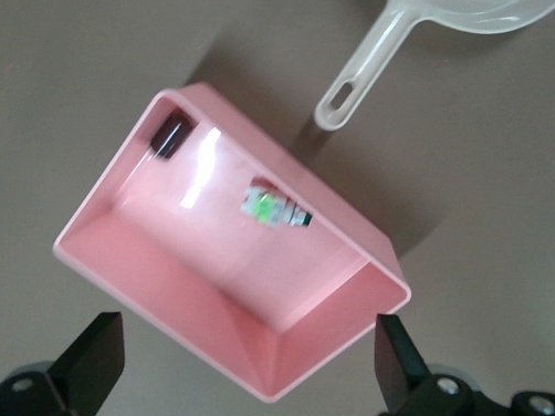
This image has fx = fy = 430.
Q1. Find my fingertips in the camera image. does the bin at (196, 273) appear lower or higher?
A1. Higher

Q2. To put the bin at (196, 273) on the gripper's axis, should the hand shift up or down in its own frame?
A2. Down

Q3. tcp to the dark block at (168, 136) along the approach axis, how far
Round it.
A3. About 33 centimeters

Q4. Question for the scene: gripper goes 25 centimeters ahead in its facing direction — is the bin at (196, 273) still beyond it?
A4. Yes

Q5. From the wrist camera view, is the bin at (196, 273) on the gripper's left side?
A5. Yes

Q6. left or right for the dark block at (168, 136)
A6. Left

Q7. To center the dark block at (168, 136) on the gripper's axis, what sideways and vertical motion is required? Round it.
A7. Left 11 centimeters, then up 8 centimeters

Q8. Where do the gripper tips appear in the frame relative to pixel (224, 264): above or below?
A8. Below

